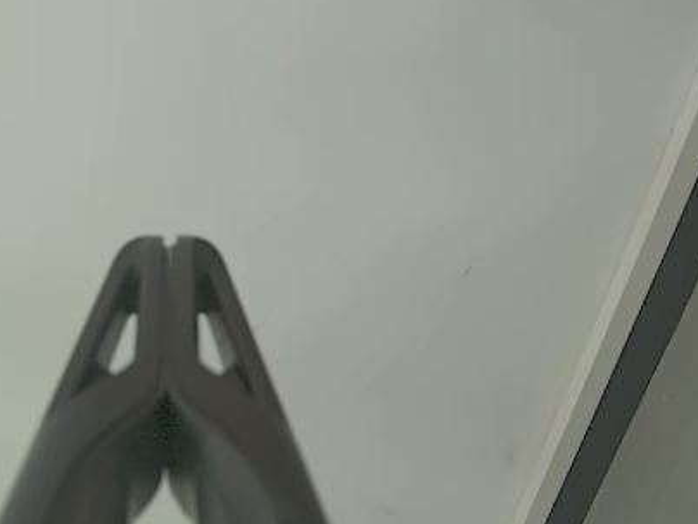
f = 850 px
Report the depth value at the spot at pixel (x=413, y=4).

about 57.1 cm

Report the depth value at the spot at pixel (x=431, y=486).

about 82.0 cm

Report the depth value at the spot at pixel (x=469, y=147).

about 64.1 cm

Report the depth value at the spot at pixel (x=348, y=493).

about 80.1 cm

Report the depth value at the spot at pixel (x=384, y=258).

about 67.3 cm

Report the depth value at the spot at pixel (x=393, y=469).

about 79.7 cm

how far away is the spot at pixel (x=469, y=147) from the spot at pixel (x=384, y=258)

about 10.7 cm

